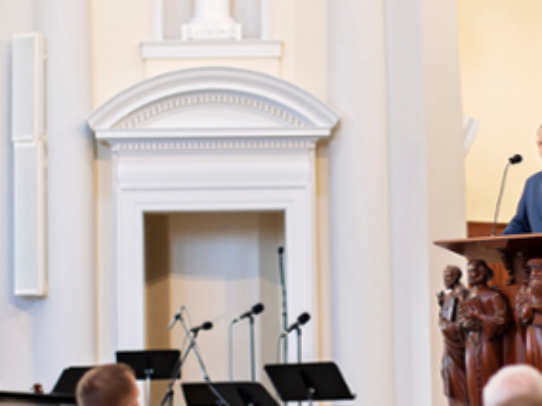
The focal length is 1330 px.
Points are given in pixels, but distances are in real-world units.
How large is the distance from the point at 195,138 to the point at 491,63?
3.35m

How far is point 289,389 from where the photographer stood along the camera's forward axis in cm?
834

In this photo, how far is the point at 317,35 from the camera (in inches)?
428

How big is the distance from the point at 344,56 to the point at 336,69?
5.0 inches

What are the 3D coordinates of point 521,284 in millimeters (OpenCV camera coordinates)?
(1253, 410, 6611)

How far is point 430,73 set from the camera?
1064cm

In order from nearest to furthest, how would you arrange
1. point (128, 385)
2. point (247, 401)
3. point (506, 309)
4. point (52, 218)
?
point (128, 385) < point (506, 309) < point (247, 401) < point (52, 218)

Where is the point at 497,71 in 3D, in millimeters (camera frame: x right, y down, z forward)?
(2130, -1241, 12480)

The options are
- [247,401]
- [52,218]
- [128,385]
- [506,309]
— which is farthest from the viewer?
[52,218]

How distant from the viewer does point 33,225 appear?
10.4m

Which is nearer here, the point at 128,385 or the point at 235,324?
the point at 128,385

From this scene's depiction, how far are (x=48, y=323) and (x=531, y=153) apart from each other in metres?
4.93

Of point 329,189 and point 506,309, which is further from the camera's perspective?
point 329,189

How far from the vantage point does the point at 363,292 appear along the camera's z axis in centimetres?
1050

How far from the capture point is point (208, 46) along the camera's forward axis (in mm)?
10780

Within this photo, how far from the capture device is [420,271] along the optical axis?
10484 mm

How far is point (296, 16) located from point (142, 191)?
6.28 feet

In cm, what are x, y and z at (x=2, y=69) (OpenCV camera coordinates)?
(-214, -107, 1072)

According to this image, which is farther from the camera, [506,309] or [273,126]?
[273,126]

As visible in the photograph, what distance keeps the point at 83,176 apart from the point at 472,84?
3867 mm

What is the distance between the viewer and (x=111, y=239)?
1071 centimetres

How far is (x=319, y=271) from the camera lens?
1071 cm

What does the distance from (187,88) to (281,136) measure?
83cm
